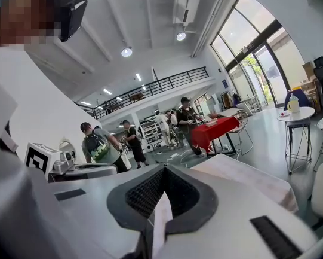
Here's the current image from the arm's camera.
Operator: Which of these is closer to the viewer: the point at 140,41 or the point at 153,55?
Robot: Looks like the point at 140,41.
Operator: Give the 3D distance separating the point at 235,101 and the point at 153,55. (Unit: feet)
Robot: The distance is about 17.6 ft.
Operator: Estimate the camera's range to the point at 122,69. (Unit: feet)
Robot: 16.0 ft, roughly.
